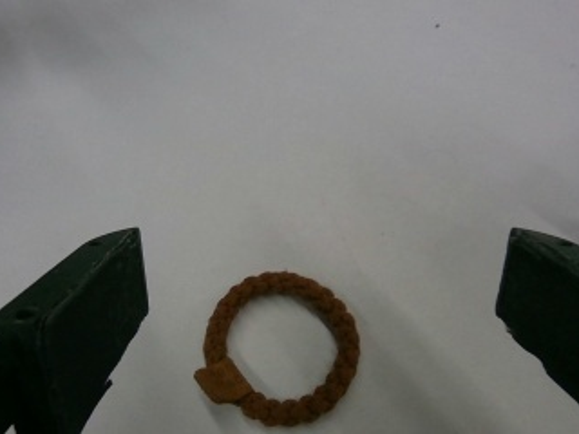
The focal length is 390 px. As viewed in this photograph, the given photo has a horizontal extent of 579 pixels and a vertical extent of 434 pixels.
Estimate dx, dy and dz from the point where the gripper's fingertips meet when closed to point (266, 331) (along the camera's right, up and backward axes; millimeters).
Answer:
(-16, -33, -29)

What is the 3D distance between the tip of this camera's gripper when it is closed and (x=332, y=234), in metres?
0.05

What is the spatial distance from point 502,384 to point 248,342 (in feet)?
0.28

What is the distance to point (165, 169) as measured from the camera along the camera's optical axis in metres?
0.19

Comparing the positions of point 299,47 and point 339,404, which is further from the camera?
point 299,47

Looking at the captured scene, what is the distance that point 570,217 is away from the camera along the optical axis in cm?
15.8

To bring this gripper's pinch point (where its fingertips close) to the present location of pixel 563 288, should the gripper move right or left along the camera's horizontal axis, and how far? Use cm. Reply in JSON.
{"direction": "right", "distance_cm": 4.2}

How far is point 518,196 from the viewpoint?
16.5 centimetres

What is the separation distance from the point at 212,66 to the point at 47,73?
104 millimetres

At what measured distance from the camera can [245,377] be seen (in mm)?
134

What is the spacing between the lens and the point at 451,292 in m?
0.14

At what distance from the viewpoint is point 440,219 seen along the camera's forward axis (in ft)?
0.53

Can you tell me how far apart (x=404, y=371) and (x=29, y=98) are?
0.802ft

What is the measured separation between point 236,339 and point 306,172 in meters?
0.08

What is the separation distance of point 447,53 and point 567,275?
184 millimetres

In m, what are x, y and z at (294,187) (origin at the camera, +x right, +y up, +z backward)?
(0.002, 0.013, -0.176)

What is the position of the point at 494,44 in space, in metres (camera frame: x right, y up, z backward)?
(0.115, 0.097, -0.221)

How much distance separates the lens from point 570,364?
71mm

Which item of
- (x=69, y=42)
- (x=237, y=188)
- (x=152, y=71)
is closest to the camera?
(x=237, y=188)

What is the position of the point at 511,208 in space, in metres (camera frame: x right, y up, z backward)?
(0.091, 0.003, -0.162)

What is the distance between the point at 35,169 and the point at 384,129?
0.17 metres

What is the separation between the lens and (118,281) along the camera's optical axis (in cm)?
7.7

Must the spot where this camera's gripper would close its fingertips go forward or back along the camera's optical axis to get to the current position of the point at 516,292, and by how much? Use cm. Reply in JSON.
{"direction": "back", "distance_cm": 3.1}

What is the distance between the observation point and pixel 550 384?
126 millimetres

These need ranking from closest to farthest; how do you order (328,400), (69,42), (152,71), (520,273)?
(520,273) → (328,400) → (152,71) → (69,42)

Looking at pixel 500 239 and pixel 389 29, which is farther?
pixel 389 29
